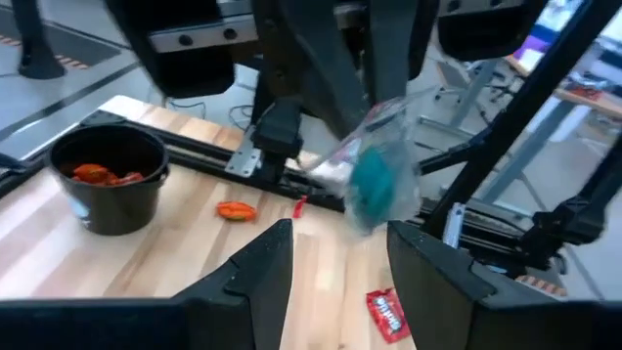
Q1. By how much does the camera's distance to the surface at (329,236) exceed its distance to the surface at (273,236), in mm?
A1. 504

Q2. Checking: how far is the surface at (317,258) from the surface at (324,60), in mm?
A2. 474

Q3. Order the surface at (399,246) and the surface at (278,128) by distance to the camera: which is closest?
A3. surface at (399,246)

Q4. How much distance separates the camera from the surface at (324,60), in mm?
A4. 109

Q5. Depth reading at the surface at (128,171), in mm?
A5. 539

